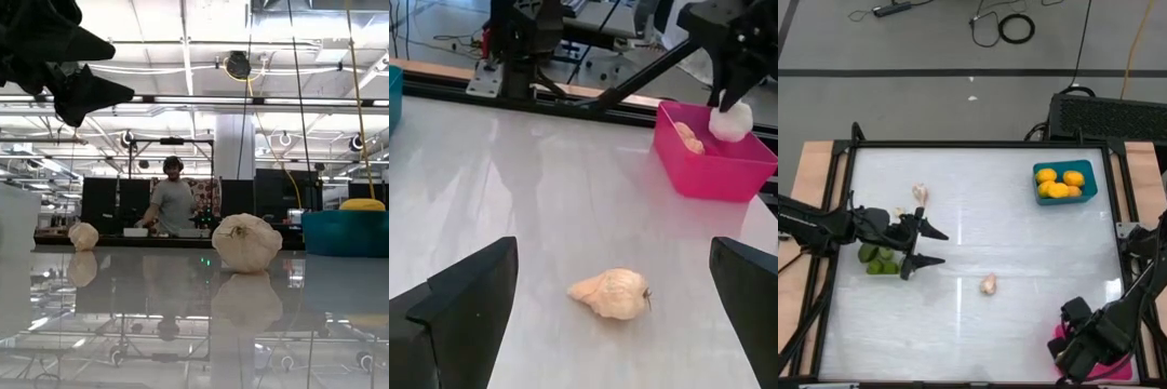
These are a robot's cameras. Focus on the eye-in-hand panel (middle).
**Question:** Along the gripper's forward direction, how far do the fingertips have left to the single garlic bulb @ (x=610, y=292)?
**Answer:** Approximately 140 millimetres

